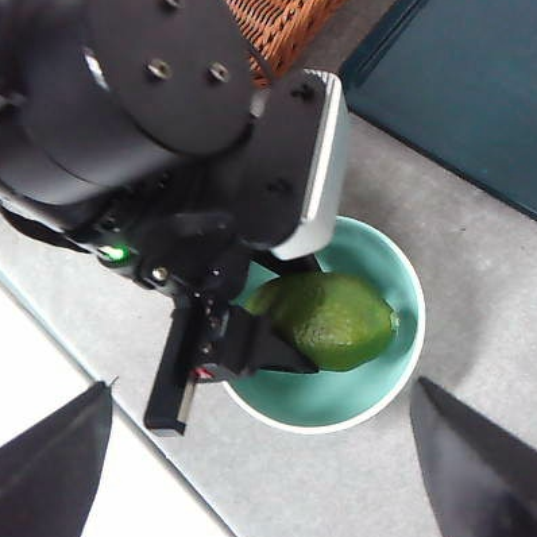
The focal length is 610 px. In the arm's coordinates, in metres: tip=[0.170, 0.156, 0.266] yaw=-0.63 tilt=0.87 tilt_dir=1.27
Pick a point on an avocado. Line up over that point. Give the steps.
Avocado: pixel (331, 320)
Where the gripper would land: (419, 486)
Offset right in the image ≈ -0.025 m
Offset up in the image ≈ 0.072 m
Image right, in the arm's axes = (cos(yaw), sin(yaw)) = (cos(-0.63), sin(-0.63)) = (0.808, -0.589)
Image up, in the arm's axes = (-sin(yaw), cos(yaw)) = (0.589, 0.808)
Move = offset right × image right + offset up × image up = -0.025 × (0.808, -0.589) + 0.072 × (0.589, 0.808) = (0.022, 0.073) m
Goal = tip + move = (0.170, 0.156) + (0.022, 0.073) = (0.192, 0.229) m
Length of the move = √(0.022² + 0.073²) = 0.076 m
Lined up before moving (within 0.02 m)? 0.076 ≥ 0.02, so no
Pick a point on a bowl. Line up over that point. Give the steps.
Bowl: pixel (385, 378)
Where the gripper would land: (419, 486)
Offset right in the image ≈ -0.008 m
Offset up in the image ≈ 0.051 m
Image right, in the arm's axes = (cos(yaw), sin(yaw)) = (cos(-0.63), sin(-0.63)) = (0.808, -0.589)
Image up, in the arm's axes = (-sin(yaw), cos(yaw)) = (0.589, 0.808)
Move = offset right × image right + offset up × image up = -0.008 × (0.808, -0.589) + 0.051 × (0.589, 0.808) = (0.024, 0.046) m
Goal = tip + move = (0.170, 0.156) + (0.024, 0.046) = (0.194, 0.202) m
Length of the move = √(0.024² + 0.046²) = 0.052 m
Lined up before moving (within 0.02 m)? 0.052 ≥ 0.02, so no
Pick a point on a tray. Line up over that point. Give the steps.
Tray: pixel (533, 93)
Where the gripper would land: (419, 486)
Offset right in the image ≈ 0.095 m
Offset up in the image ≈ 0.230 m
Image right, in the arm's axes = (cos(yaw), sin(yaw)) = (cos(-0.63), sin(-0.63)) = (0.808, -0.589)
Image up, in the arm's axes = (-sin(yaw), cos(yaw)) = (0.589, 0.808)
Move = offset right × image right + offset up × image up = 0.095 × (0.808, -0.589) + 0.230 × (0.589, 0.808) = (0.212, 0.130) m
Goal = tip + move = (0.170, 0.156) + (0.212, 0.130) = (0.382, 0.286) m
Length of the move = √(0.212² + 0.130²) = 0.249 m
Lined up before moving (within 0.02 m)? 0.249 ≥ 0.02, so no
